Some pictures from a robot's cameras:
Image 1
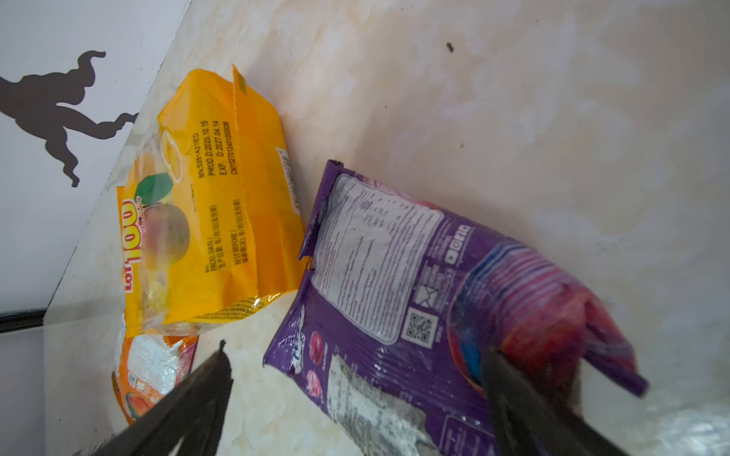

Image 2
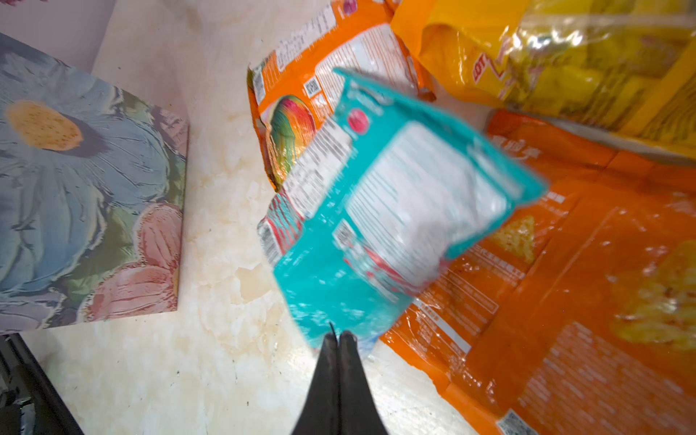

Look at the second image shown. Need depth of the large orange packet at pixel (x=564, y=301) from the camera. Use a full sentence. Relative to the camera, the large orange packet at pixel (x=564, y=301) sits at a depth of 0.107 m.
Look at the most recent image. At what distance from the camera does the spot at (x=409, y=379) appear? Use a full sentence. The photo places the spot at (x=409, y=379) at a depth of 0.148 m.
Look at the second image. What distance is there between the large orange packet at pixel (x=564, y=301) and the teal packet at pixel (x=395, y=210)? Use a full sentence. The vector from the large orange packet at pixel (x=564, y=301) to the teal packet at pixel (x=395, y=210) has a length of 0.082 m.
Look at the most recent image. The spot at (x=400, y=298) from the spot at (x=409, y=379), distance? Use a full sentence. A string stretched from the spot at (x=400, y=298) to the spot at (x=409, y=379) would measure 0.058 m.
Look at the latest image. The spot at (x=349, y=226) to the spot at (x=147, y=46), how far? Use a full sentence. The spot at (x=147, y=46) lies at a distance from the spot at (x=349, y=226) of about 0.491 m.
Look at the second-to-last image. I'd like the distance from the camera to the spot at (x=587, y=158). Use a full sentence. The camera sees the spot at (x=587, y=158) at a depth of 0.102 m.
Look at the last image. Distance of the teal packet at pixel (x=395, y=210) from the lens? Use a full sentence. From the lens, the teal packet at pixel (x=395, y=210) is about 0.120 m away.
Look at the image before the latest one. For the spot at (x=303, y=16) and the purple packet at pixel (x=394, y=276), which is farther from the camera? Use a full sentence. Depth comparison of the spot at (x=303, y=16) and the purple packet at pixel (x=394, y=276): the farther is the spot at (x=303, y=16).
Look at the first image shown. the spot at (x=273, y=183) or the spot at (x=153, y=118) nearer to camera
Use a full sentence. Between the spot at (x=273, y=183) and the spot at (x=153, y=118), the one closer to the camera is the spot at (x=273, y=183).
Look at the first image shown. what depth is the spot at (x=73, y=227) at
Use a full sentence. The camera is separated from the spot at (x=73, y=227) by 0.522 m.
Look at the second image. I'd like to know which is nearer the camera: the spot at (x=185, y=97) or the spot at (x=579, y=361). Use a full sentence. Depth-wise, of the spot at (x=185, y=97) and the spot at (x=579, y=361), the nearer is the spot at (x=579, y=361).
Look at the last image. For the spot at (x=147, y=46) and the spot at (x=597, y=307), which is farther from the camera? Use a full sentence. Of the spot at (x=147, y=46) and the spot at (x=597, y=307), the one farther from the camera is the spot at (x=147, y=46).
